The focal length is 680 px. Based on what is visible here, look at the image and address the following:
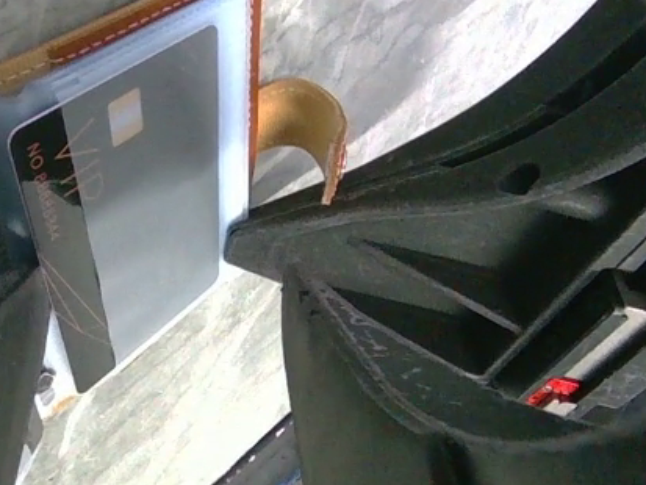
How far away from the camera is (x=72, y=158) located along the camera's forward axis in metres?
0.127

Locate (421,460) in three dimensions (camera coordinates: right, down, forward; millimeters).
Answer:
(9, 20, 66)

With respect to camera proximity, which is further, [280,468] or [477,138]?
[280,468]

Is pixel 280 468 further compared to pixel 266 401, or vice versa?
pixel 280 468

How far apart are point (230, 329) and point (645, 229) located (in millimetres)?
136

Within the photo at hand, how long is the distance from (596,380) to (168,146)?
0.120 m

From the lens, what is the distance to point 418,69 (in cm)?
26.1

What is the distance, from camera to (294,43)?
0.187m

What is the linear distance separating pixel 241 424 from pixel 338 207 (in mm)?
154

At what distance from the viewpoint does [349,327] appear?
0.349ft

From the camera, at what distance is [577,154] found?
0.155 m

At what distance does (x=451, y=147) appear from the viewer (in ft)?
0.585

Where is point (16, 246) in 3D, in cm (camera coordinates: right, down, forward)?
(-6.0, 0.1, 12.5)

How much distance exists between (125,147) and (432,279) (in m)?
0.087

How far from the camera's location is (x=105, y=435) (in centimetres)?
21.1

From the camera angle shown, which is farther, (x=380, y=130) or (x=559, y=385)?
(x=380, y=130)

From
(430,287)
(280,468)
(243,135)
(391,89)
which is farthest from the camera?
(280,468)

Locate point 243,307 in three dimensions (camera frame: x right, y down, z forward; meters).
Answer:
(-0.029, 0.023, 0.243)

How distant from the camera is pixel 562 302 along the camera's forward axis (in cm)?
17.6

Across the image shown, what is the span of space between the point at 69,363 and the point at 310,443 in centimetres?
7.1

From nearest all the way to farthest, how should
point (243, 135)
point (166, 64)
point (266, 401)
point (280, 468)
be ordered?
point (166, 64), point (243, 135), point (266, 401), point (280, 468)

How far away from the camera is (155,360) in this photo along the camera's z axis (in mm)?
212

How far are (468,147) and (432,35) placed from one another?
0.314ft
